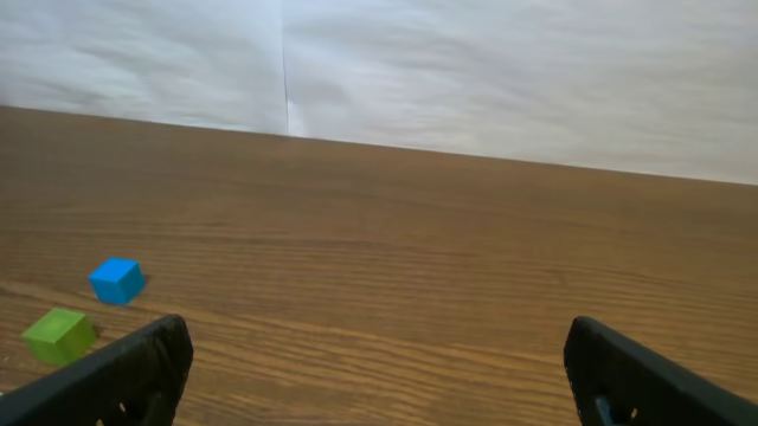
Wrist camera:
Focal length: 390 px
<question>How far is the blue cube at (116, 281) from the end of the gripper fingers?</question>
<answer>30.1 centimeters</answer>
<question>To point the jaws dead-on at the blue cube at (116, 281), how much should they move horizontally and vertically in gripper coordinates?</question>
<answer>21.5 centimeters left; 12.0 centimeters down</answer>
